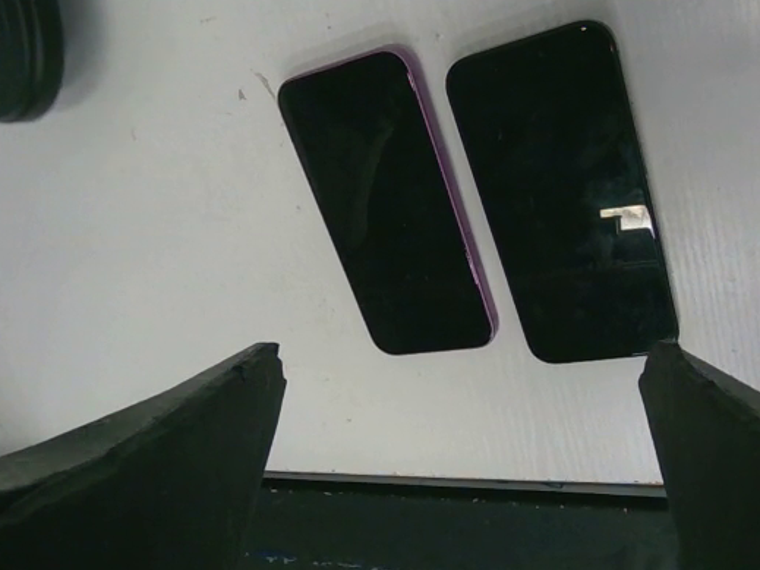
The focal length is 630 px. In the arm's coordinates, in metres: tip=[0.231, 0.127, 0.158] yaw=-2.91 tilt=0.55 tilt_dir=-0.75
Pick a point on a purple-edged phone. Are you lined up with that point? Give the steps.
Purple-edged phone: pixel (384, 198)
Going straight down, the gripper lands at: (574, 189)
Offset right in the picture ~ -0.089 m
Offset up in the picture ~ -0.013 m
Picture right, in the arm's axes = (cos(yaw), sin(yaw)) = (cos(-2.91), sin(-2.91)) = (-0.973, -0.230)
Picture up, in the arm's axes = (-sin(yaw), cos(yaw)) = (0.230, -0.973)
Move = offset right * picture right + offset up * picture up = -0.089 * (-0.973, -0.230) + (-0.013) * (0.230, -0.973) = (0.084, 0.033) m
New position = tip + move = (0.231, 0.127) + (0.084, 0.033) = (0.315, 0.160) m
Length of the move = sqrt(0.084**2 + 0.033**2) = 0.090 m
Lined up (within 0.02 m)? 0.090 >= 0.02, so no
